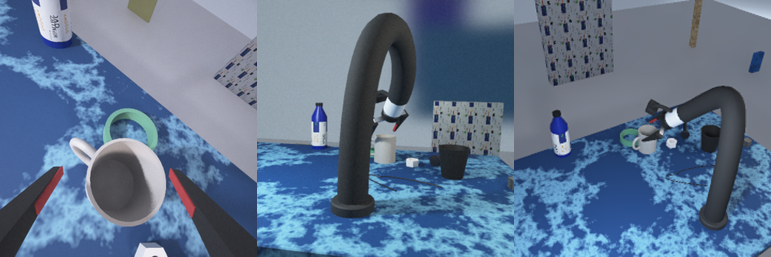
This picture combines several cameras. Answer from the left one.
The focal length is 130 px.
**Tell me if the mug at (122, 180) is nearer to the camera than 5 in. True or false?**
false

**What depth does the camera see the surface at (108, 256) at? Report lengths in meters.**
0.163 m

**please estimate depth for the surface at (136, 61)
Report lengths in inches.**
66.4 in

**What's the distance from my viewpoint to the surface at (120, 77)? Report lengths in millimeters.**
303 mm

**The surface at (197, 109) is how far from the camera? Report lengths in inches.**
63.9 in

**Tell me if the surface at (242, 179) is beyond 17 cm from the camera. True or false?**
true

